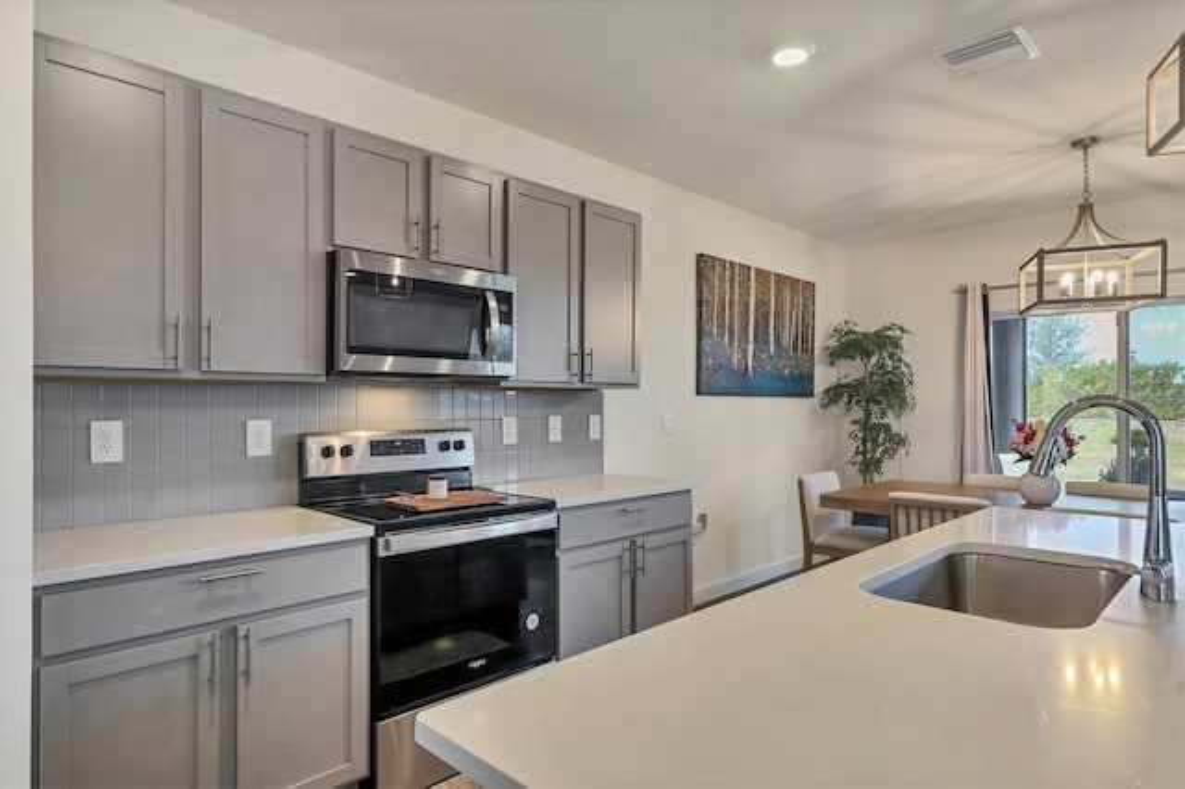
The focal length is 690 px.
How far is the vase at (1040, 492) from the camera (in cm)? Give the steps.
Endpoints: (1018, 488), (1062, 488)
Real size ≈ 18.4 cm
Size in pixels = 1062 - 1018 = 44 px
Distance from the camera = focal length · real size / size in pixels = 690 · 18.4 / 44 = 288.5 cm
